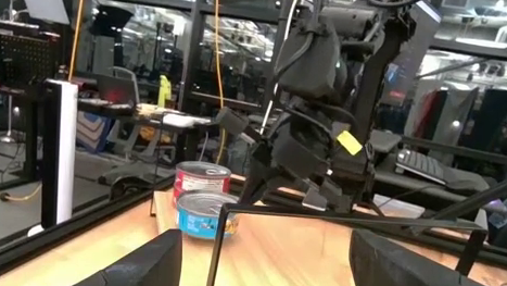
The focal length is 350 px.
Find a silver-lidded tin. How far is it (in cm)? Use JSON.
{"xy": [199, 204], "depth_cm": 45.8}
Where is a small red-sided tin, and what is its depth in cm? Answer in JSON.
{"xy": [201, 176], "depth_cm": 51.2}
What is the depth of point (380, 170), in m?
1.06
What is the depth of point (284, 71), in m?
0.35
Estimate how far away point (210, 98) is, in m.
3.50
